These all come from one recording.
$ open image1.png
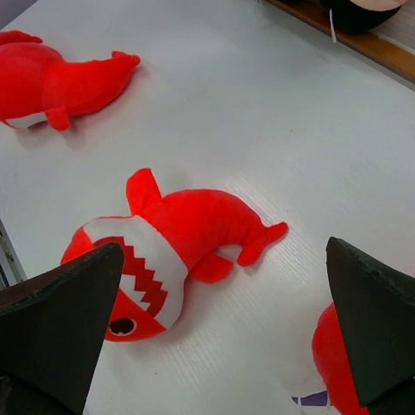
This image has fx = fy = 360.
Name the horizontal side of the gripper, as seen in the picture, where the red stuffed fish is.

left

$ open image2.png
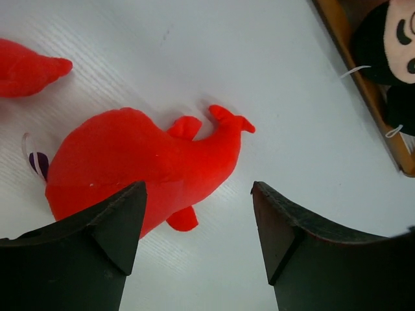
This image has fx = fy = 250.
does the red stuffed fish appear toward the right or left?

left

